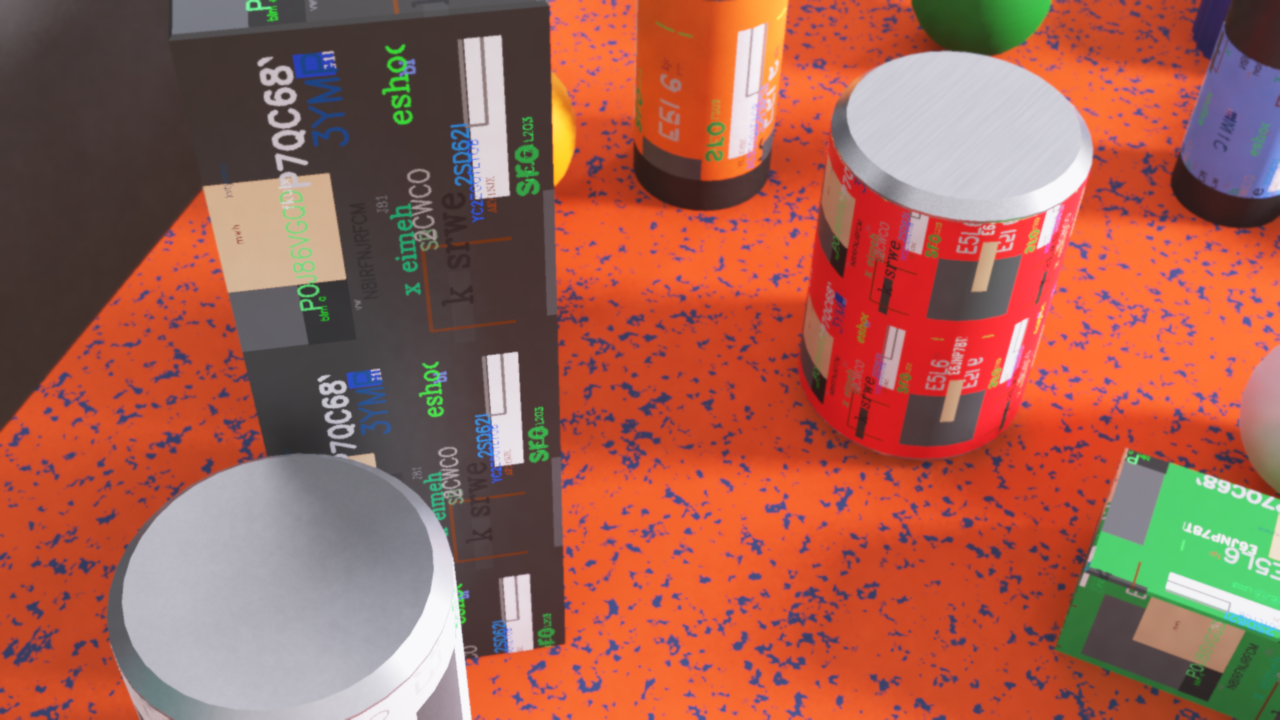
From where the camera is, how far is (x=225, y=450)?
510 mm

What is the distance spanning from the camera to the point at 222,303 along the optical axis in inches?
21.80

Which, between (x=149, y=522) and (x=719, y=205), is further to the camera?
(x=719, y=205)

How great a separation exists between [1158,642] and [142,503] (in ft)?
0.992

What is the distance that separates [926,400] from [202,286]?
0.253 meters

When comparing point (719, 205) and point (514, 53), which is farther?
point (719, 205)

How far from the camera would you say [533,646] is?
0.460 meters

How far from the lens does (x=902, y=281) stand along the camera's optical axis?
0.455 meters

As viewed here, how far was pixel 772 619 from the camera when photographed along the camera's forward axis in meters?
0.471

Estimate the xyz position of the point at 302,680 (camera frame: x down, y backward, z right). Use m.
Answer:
(0.065, -0.328, -0.069)

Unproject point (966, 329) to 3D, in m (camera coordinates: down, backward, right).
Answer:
(-0.009, -0.464, 0.094)

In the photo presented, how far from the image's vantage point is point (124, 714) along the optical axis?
0.445 meters

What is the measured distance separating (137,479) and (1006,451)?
27.5 cm

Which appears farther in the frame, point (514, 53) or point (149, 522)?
point (149, 522)

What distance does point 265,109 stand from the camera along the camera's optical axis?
307 mm

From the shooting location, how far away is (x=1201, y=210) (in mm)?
591

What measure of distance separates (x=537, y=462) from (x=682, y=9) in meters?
0.195
